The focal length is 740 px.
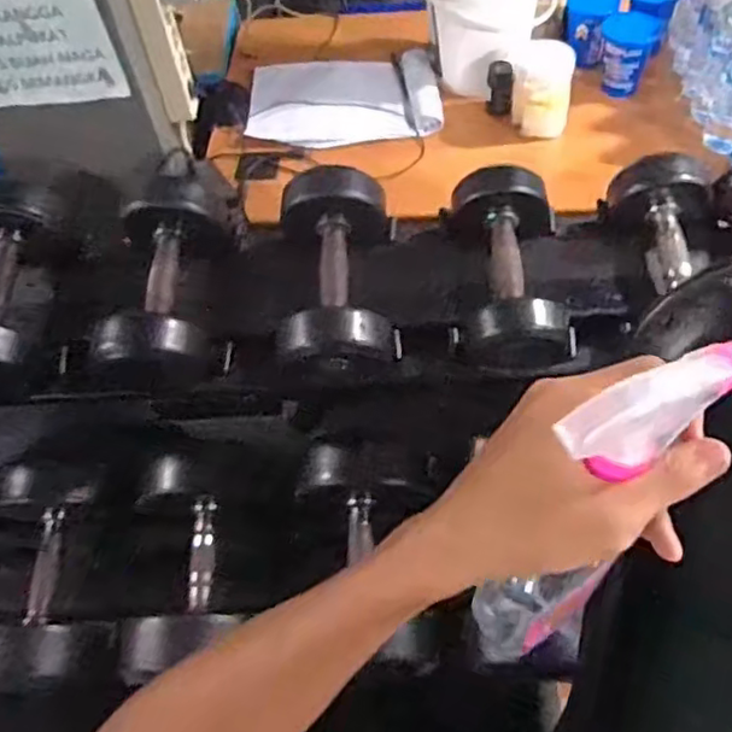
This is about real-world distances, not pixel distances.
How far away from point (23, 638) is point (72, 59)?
768 millimetres

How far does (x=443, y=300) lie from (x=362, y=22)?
80.0 centimetres

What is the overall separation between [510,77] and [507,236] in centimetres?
44.0

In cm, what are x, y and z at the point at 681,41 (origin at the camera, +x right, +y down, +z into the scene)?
(56.1, -57.8, 123.2)

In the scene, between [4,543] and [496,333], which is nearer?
[496,333]

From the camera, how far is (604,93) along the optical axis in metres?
1.233

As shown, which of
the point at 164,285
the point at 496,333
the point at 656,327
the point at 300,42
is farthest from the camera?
the point at 300,42

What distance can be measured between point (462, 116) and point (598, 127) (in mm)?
232

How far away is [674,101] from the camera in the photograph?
1.215 m

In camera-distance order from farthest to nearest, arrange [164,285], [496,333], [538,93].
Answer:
[538,93]
[164,285]
[496,333]

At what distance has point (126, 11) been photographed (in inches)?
38.91

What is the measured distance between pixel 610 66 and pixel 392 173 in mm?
419

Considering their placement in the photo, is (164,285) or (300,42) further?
(300,42)

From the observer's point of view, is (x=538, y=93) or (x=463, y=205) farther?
(x=538, y=93)

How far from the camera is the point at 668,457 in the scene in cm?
30.1

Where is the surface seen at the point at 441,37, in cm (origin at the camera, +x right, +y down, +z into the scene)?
(13.2, -56.8, 120.3)

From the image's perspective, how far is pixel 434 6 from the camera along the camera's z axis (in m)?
1.164

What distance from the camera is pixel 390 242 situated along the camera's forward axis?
3.282 ft

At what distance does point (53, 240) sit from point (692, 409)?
91.7 cm

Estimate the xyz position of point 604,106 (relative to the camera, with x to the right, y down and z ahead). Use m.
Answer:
(0.416, -0.455, 1.226)

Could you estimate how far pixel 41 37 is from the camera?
970 mm

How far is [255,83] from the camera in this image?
132.2cm

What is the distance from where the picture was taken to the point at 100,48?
38.42 inches
